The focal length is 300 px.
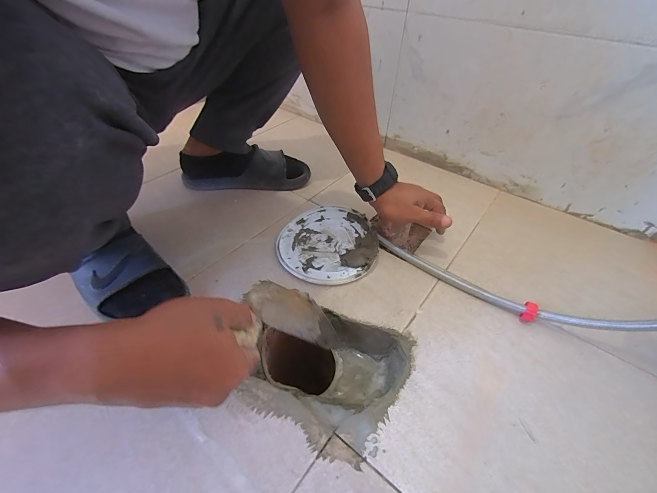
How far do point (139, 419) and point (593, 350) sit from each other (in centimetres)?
55.9

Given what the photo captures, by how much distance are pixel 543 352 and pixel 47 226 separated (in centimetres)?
49.9

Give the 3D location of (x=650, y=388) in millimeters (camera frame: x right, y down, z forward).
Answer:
(389, 172, 360)

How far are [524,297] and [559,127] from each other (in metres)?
0.331

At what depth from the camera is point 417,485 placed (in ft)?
0.938

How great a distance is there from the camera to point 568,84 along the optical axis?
50.4 cm

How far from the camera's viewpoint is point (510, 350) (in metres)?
0.385

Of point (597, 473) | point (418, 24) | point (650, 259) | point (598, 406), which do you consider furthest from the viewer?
point (418, 24)

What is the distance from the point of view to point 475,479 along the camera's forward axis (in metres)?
0.288

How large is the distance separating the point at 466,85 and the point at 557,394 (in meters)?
0.573

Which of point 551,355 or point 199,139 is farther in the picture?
point 199,139

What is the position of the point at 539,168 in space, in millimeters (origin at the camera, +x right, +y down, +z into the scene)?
(423, -155, 596)

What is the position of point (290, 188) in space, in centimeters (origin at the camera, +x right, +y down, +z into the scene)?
(-8.3, -12.8, 65.5)

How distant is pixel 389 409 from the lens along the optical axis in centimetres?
33.5

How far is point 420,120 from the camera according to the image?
0.704 meters

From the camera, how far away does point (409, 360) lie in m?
0.377

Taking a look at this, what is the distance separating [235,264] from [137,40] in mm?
313

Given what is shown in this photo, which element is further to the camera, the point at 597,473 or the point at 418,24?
the point at 418,24

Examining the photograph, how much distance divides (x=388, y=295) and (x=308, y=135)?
591 mm

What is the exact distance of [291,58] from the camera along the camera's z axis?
535mm

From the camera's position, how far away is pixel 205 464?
0.963 ft

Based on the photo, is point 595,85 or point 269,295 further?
point 595,85

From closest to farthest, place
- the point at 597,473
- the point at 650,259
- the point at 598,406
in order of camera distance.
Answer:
1. the point at 597,473
2. the point at 598,406
3. the point at 650,259
